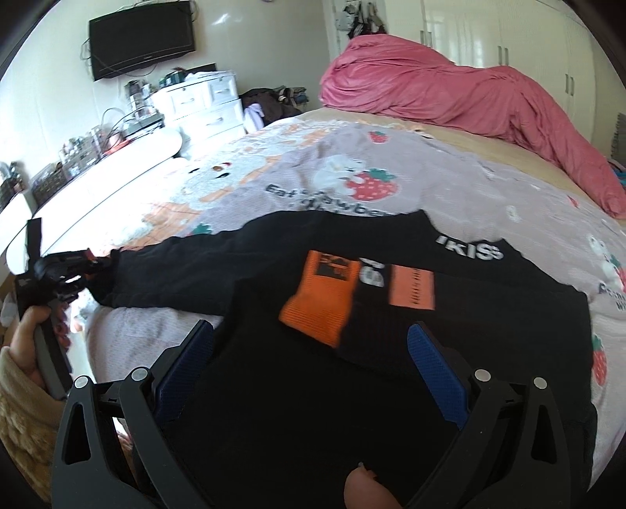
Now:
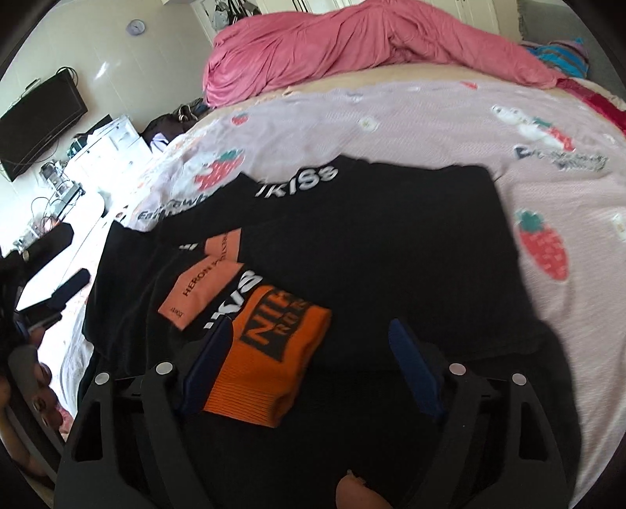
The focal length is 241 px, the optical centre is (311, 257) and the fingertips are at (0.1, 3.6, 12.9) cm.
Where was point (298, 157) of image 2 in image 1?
[461, 218]
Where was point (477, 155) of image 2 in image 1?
[580, 281]
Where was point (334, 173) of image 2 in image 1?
[500, 255]
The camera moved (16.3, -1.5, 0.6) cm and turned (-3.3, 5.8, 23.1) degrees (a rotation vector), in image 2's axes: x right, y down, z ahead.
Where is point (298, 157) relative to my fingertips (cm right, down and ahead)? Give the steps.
In image 1: (461, 218)
Lens distortion: too large to triangulate
Depth ≈ 30.4 cm
Right of the camera ≈ -1.7 cm
Down from the camera ≈ -13.4 cm
From the fingertips = (right, down, depth) − fingertips = (-1.7, -13.4, 30.4) − (0.1, 3.6, 12.9) = (-1.8, -17.0, 17.5) cm
Between the fingers? no
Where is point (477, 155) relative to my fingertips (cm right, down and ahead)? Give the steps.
In image 1: (580, 281)
Lens distortion: too large to triangulate
Depth ≈ 20.2 cm
Right of the camera ≈ 18.5 cm
Down from the camera ≈ -11.3 cm
From the fingertips = (right, down, depth) − fingertips = (18.5, -11.3, 20.2) − (0.1, 3.6, 12.9) = (18.4, -14.9, 7.3) cm
Between the fingers? no
